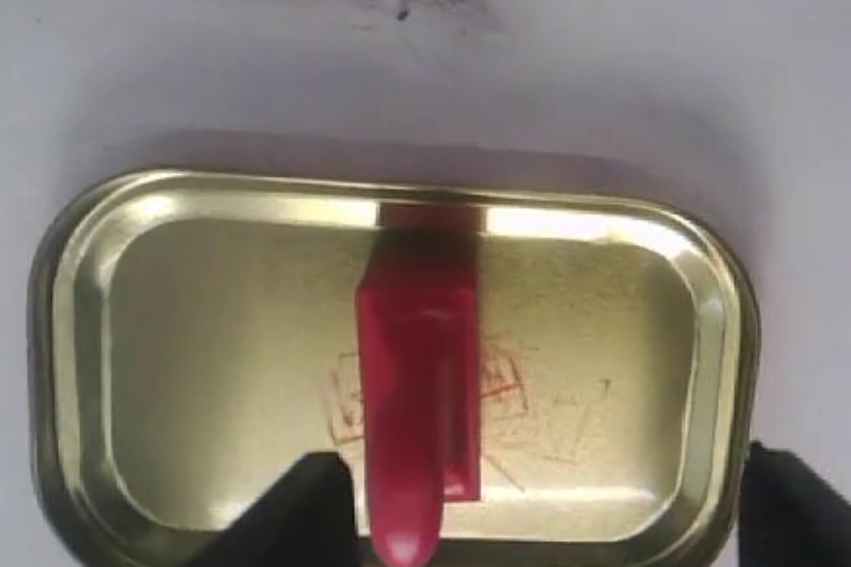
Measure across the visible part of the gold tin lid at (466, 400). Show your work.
Real size ≈ 13.7 cm
Endpoints: (32, 374), (747, 418)
Apparent size = √((747 − 32)² + (418 − 374)²) = 716 px
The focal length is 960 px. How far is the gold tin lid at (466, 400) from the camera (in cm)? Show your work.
Depth = focal length × real size / apparent size = 960 × 13.7 / 716 = 18.4 cm
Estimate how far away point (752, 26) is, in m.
0.179
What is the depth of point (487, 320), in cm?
18.8
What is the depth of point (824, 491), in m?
0.103
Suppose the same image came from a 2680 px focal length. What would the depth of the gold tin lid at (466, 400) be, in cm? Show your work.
Depth = focal length × real size / apparent size = 2680 × 13.7 / 716 = 51.3 cm
